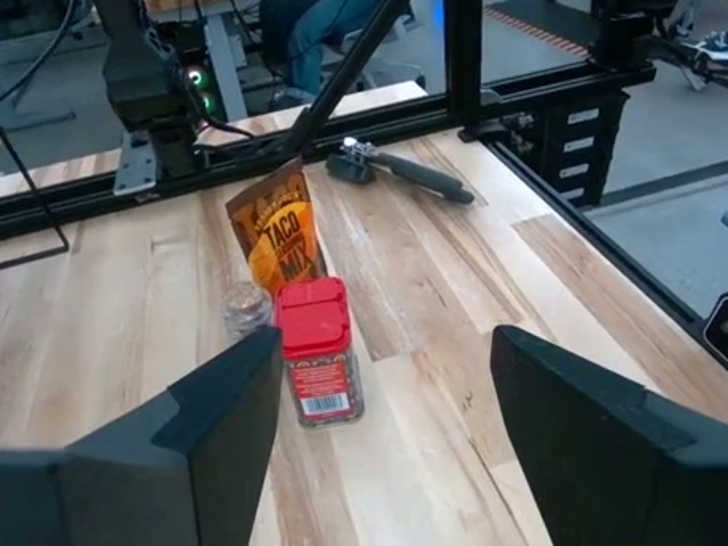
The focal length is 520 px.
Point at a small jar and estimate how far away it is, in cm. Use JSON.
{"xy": [314, 315], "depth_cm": 32.6}
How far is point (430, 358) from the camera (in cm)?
39.2
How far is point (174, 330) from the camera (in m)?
0.453
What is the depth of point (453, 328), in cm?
41.3
